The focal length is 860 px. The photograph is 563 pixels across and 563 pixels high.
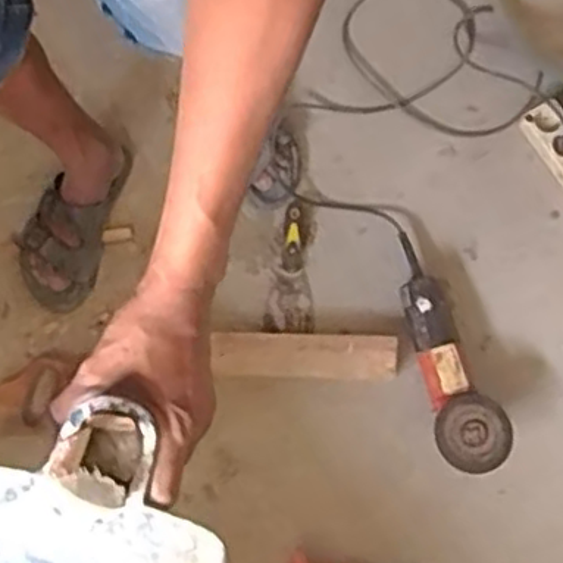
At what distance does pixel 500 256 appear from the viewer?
1.286m

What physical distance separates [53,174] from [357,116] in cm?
47.0

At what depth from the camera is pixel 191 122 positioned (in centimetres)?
46.7

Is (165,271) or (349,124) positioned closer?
(165,271)

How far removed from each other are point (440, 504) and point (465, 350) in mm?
219

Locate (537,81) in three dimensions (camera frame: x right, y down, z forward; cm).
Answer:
(38.3, -30.0, 128.9)

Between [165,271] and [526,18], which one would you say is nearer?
[165,271]

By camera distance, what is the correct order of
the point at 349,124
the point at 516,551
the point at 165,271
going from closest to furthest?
the point at 165,271
the point at 516,551
the point at 349,124

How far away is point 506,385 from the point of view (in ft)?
4.080

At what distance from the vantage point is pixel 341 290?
125.4 centimetres

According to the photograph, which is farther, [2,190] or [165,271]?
[2,190]

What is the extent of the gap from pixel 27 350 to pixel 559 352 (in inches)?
30.11

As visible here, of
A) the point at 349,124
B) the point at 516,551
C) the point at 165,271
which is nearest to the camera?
the point at 165,271

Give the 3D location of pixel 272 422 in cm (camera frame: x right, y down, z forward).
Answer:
(-1.3, 20.4, 125.5)

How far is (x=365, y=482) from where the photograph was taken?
1.225 metres

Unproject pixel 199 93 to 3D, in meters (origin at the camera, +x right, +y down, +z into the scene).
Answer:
(-0.044, -0.101, 0.456)

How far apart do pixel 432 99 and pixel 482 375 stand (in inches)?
16.83

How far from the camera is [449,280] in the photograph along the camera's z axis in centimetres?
127.5

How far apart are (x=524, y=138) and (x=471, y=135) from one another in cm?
7.9

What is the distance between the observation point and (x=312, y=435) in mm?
1251

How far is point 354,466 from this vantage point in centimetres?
123.4

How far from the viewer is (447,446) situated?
3.756ft

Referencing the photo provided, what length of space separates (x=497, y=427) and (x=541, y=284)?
255 mm
